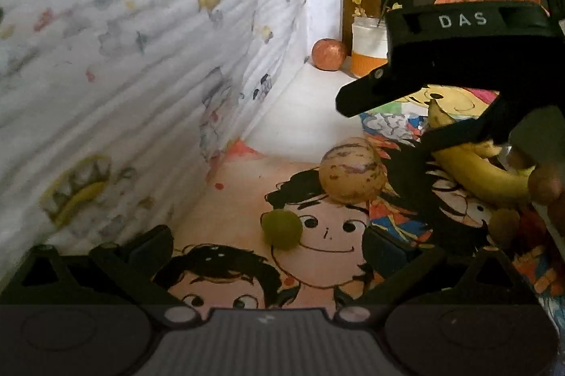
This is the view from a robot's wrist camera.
Quick check: width of the small green round fruit?
A) 3 centimeters B) 5 centimeters
Answer: A
From where the camera stands, is the bananas or the printed white cloth closer?
A) the bananas B) the printed white cloth
Answer: B
I need the actual distance from the small green round fruit at (x=281, y=229) to the bananas at (x=477, y=167), not the on-screen one.
A) 18 centimeters B) 10 centimeters
Answer: A
